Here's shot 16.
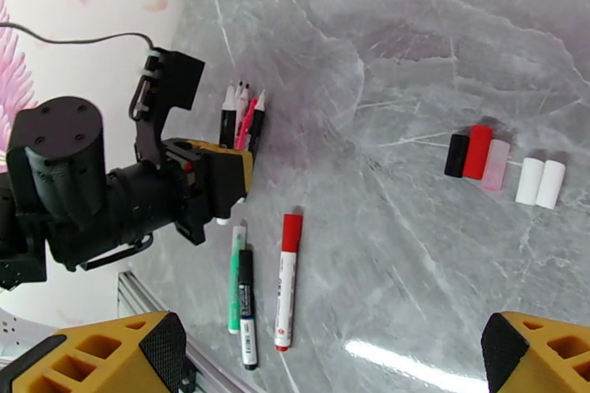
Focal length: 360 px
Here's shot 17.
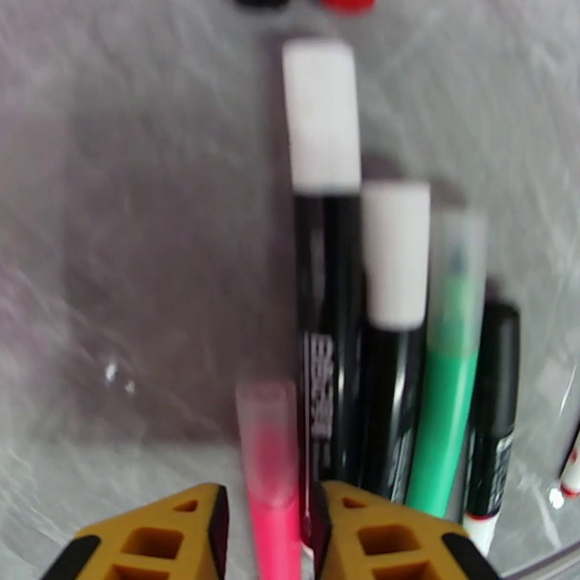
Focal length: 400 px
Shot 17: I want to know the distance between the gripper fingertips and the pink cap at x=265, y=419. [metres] About 0.021 metres.
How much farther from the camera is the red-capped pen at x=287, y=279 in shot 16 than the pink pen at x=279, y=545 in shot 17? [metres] 0.230 metres.
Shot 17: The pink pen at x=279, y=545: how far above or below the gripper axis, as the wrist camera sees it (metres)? Down 0.031 metres.
